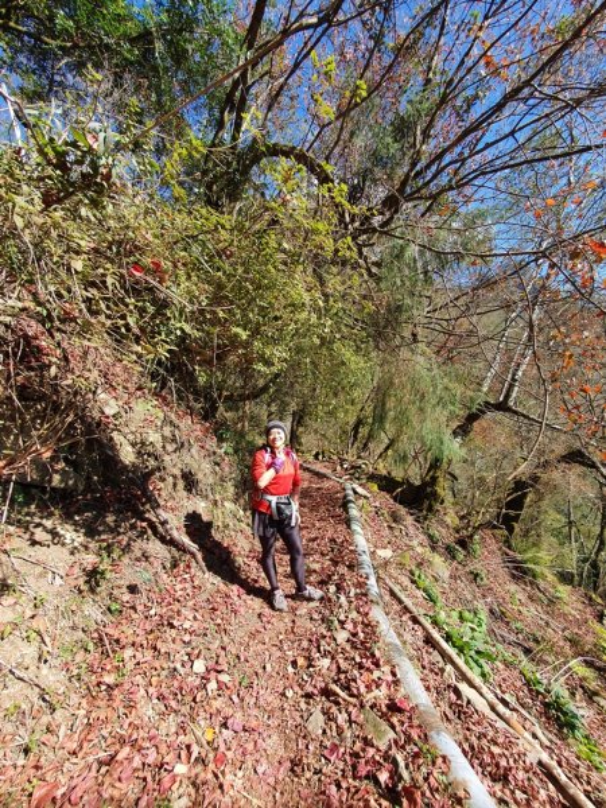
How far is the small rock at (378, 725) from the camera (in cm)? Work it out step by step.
Edge pixels: (362, 711), (390, 742)
Physical size ≈ 31.0 cm
Size in the image = sqrt((390 - 362)^2 + (742 - 711)^2) = 42 px
Focal length ≈ 360 px
Depth = focal length * physical size / size in the image = 360 * 31.0 / 42 = 265.7 cm
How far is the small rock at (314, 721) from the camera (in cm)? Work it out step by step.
Edge pixels: (318, 707), (318, 736)
Physical size ≈ 22.6 cm
Size in the image = 736 - 707 = 29 px
Depth = focal length * physical size / size in the image = 360 * 22.6 / 29 = 280.6 cm
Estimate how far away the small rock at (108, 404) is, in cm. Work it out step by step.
Edge pixels: (100, 393), (115, 415)
Physical size ≈ 29.6 cm
Size in the image = sqrt((115 - 100)^2 + (415 - 393)^2) = 27 px
Depth = focal length * physical size / size in the image = 360 * 29.6 / 27 = 394.7 cm
